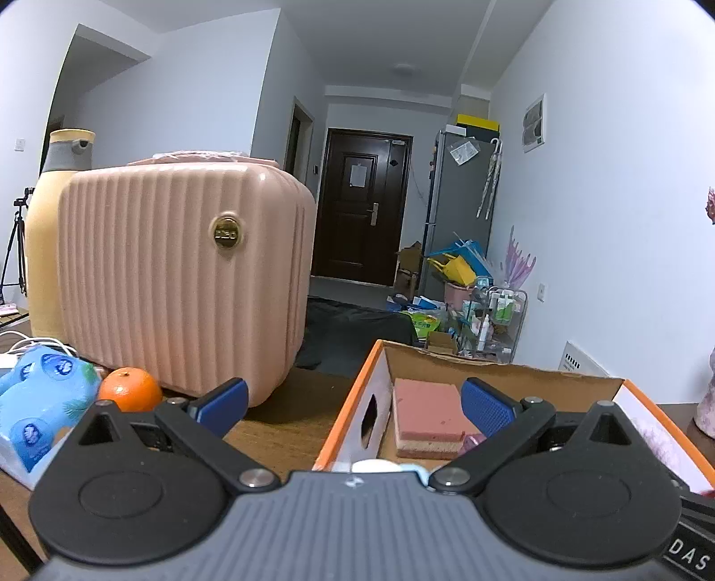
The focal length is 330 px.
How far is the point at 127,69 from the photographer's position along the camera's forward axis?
7.151ft

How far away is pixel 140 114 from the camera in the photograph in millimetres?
2275

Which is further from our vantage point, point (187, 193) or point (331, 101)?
point (331, 101)

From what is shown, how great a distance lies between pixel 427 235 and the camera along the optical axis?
278.6 cm

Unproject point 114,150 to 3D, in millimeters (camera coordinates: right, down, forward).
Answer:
(-2331, -1431, 2371)

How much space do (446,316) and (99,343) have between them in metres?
2.436

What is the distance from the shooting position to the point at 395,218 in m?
4.455

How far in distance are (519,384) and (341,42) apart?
353.4 centimetres

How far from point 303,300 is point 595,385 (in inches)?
14.58

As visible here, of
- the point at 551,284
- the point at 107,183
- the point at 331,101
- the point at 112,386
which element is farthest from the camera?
the point at 331,101

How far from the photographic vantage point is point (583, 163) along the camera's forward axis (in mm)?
1171

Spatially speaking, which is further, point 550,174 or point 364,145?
point 364,145

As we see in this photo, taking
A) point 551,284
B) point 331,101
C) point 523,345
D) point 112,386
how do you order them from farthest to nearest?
point 331,101 > point 523,345 > point 551,284 > point 112,386

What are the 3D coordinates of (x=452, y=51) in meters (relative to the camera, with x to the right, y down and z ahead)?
(0.925, -2.362, 2.453)

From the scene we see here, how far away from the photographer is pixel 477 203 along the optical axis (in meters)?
2.650

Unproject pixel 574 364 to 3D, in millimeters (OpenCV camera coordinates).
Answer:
(877, 263, 1112)

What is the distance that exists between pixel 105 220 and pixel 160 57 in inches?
130.32

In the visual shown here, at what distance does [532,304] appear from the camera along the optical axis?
167.7 cm

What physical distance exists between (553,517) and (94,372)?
0.337 meters

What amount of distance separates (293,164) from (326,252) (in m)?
1.397

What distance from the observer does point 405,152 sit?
4.223 meters

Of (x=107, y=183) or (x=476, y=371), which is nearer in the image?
(x=107, y=183)

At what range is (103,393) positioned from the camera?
0.222 m
